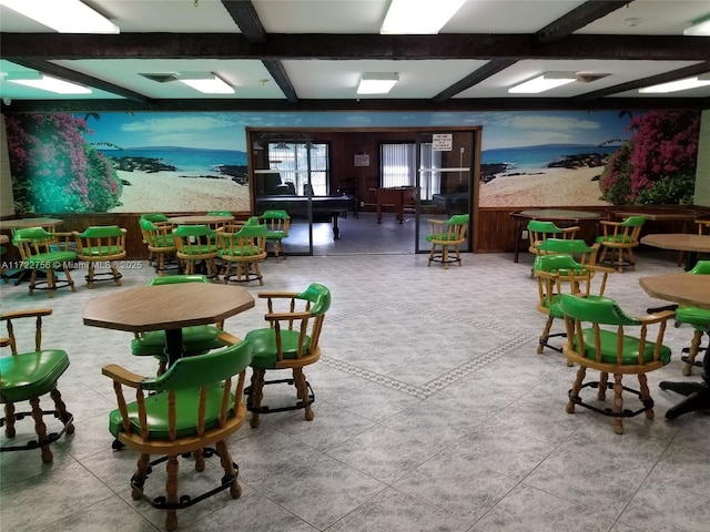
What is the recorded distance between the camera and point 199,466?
254cm

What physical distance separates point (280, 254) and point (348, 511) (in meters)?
6.97

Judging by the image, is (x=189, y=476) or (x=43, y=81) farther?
(x=43, y=81)

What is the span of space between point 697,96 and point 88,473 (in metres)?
10.00

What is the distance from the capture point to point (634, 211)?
8750 mm

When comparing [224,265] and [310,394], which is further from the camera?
[224,265]

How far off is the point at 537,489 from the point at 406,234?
30.0ft

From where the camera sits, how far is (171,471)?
2.16 m

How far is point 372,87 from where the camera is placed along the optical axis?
21.7ft

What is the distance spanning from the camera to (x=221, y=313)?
261 cm

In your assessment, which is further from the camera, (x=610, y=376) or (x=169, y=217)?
(x=169, y=217)

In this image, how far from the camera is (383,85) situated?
6.50 meters

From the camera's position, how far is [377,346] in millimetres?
4320

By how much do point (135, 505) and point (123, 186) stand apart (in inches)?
300

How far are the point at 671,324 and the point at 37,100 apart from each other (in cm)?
939

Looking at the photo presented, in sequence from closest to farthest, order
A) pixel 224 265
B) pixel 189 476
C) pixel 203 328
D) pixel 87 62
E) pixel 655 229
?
pixel 189 476
pixel 203 328
pixel 87 62
pixel 224 265
pixel 655 229

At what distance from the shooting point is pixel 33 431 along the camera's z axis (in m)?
2.95

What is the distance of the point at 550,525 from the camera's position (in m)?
2.11

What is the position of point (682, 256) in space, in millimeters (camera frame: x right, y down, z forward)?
(5421, -156, 8234)

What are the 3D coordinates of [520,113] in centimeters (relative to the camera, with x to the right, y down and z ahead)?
(294, -270, 882)

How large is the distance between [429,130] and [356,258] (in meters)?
2.62

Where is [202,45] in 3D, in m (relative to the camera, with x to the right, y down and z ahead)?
(-1.34, -1.93, 4.36)

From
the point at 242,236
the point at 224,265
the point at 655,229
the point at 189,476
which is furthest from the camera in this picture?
the point at 655,229
